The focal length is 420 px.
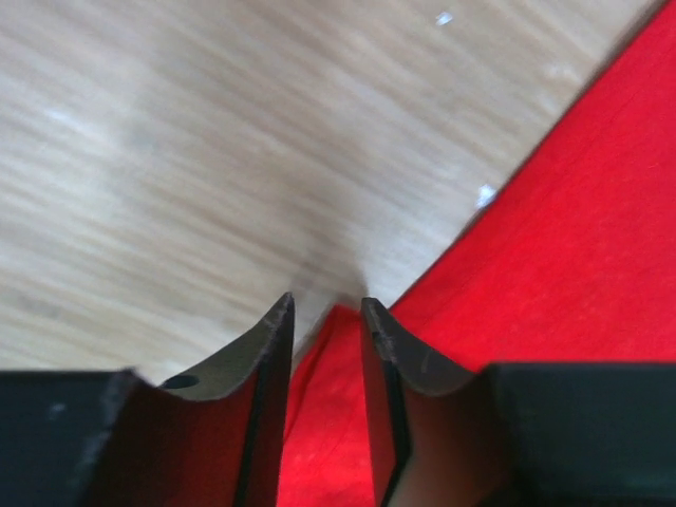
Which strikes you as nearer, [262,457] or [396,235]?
[262,457]

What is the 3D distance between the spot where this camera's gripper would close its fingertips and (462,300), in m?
0.05

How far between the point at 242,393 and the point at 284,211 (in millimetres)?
81

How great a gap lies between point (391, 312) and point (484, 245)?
43mm

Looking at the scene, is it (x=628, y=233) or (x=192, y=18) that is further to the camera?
(x=628, y=233)

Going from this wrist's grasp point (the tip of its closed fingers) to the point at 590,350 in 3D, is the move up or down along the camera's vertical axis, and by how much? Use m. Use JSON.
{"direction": "down", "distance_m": 0.023}

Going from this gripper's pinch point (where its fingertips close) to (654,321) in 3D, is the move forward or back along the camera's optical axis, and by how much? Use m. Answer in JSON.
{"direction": "forward", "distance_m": 0.029}

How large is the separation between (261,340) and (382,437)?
0.119 ft

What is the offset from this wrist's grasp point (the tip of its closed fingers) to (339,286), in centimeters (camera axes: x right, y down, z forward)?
(0.4, -0.7, 0.4)

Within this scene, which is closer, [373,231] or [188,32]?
[188,32]

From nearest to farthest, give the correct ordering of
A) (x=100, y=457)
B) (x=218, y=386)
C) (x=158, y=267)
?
(x=100, y=457), (x=218, y=386), (x=158, y=267)

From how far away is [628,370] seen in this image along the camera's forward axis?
0.04 m

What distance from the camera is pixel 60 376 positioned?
0.111 feet

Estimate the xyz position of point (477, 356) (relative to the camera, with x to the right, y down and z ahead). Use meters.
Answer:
(0.058, 0.042, 0.172)

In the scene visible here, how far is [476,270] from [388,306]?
3.6cm

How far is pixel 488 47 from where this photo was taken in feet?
0.42

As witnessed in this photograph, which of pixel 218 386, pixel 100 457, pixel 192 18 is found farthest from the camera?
pixel 192 18

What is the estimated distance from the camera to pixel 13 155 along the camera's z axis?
0.12 m

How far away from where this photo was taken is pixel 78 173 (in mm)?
127

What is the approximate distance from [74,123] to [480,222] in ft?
0.44

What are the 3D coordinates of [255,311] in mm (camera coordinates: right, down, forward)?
(-31, 20, 152)

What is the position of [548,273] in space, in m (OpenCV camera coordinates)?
(0.082, 0.007, 0.162)

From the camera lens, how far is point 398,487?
76 millimetres

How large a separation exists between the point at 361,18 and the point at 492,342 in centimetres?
13.0

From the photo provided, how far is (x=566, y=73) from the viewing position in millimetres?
136

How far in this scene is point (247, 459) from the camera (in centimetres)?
6.1

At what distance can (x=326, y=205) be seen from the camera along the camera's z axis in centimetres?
14.1
